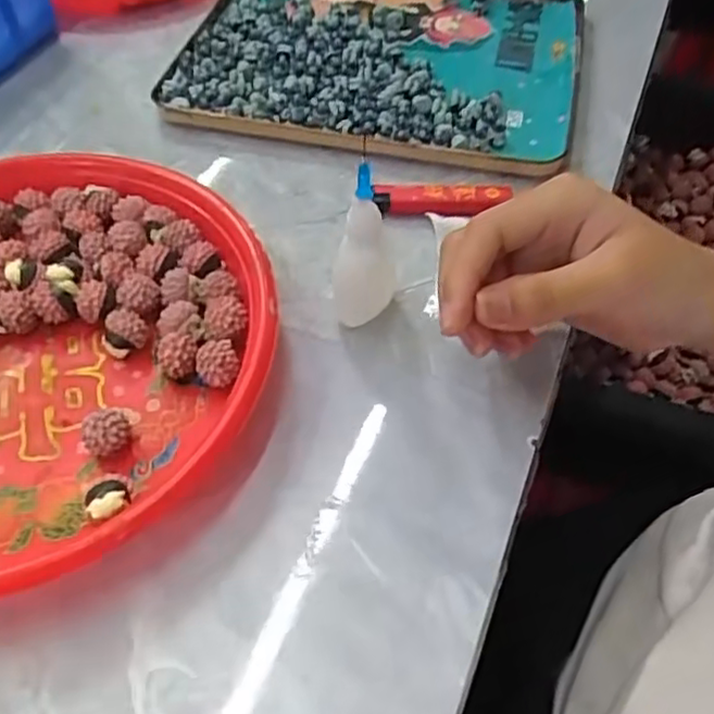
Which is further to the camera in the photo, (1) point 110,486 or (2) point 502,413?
(2) point 502,413

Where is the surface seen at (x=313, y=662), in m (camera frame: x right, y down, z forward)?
(-0.016, 0.109, 0.262)

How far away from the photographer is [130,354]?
33.4 cm

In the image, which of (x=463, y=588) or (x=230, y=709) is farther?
(x=463, y=588)

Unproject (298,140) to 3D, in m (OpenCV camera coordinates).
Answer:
(-0.035, -0.130, 0.428)

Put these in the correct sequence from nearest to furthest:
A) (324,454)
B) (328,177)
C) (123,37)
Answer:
(324,454) < (328,177) < (123,37)

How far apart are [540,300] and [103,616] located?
200 millimetres

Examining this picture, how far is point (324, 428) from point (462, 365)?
7.2cm

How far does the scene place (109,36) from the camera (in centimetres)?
50.6

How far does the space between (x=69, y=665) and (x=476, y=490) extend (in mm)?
166

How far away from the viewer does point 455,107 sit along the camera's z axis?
0.448 meters

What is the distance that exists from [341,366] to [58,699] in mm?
170

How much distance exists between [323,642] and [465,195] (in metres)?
0.247

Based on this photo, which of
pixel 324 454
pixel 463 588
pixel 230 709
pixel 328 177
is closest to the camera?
pixel 230 709

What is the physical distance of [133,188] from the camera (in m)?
0.378

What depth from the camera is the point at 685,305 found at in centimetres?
28.7

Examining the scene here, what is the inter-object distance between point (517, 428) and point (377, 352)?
7.3cm

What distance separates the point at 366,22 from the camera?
1.717ft

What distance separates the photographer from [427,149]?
1.371 ft

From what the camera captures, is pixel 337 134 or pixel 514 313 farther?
pixel 337 134

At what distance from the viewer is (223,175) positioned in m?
0.413

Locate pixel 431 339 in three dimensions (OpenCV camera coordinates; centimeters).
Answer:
(3.6, -0.8, 34.7)

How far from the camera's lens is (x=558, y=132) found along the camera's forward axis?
446mm
